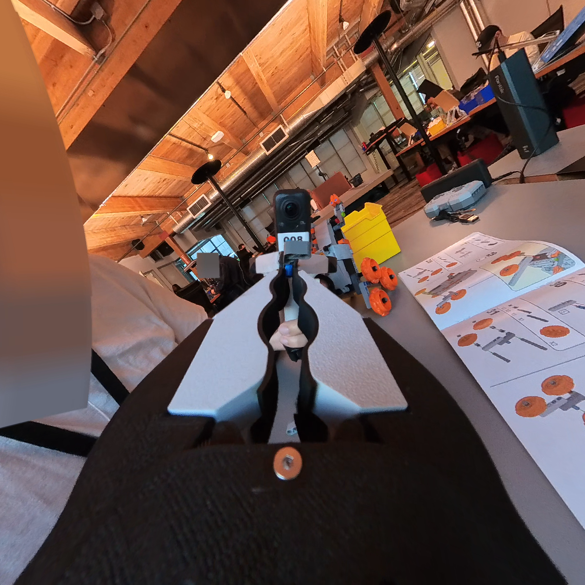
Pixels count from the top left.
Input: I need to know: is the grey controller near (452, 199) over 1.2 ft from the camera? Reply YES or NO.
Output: YES
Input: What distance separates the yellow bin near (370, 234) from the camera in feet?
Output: 1.6 ft
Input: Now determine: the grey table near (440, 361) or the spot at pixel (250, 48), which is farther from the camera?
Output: the spot at pixel (250, 48)
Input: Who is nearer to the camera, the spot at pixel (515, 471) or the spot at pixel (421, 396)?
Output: the spot at pixel (421, 396)
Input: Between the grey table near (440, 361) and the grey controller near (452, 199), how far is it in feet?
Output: 1.3 ft
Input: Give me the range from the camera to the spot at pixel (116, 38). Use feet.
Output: 7.6 ft
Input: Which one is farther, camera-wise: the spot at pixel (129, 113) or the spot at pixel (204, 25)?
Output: the spot at pixel (129, 113)
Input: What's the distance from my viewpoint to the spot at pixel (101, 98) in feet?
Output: 8.2 ft
